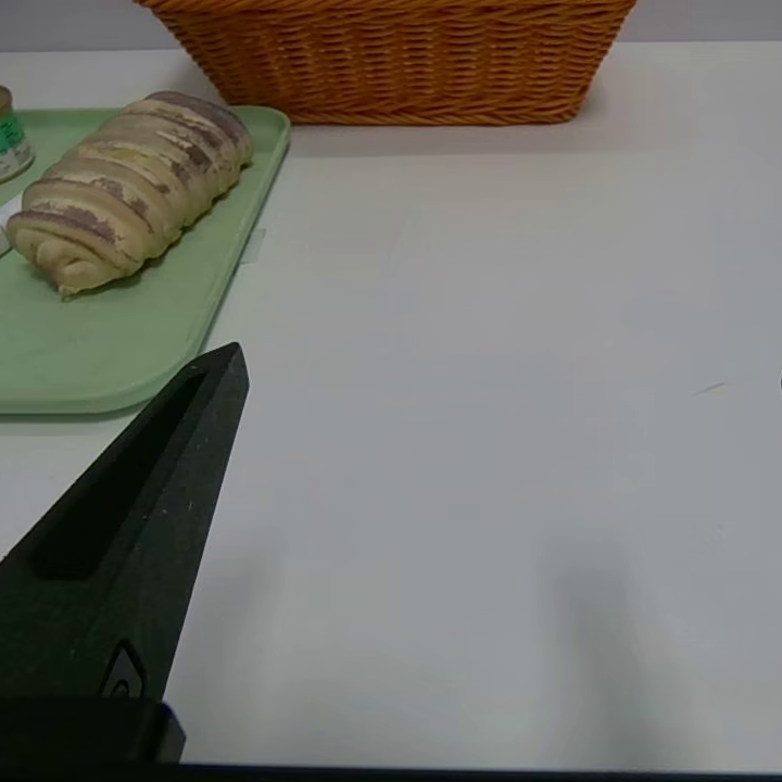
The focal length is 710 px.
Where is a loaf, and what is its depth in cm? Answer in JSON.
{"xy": [127, 189], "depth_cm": 30.9}
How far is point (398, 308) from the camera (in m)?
0.299
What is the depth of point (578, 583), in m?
0.202
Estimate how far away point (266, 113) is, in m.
0.440
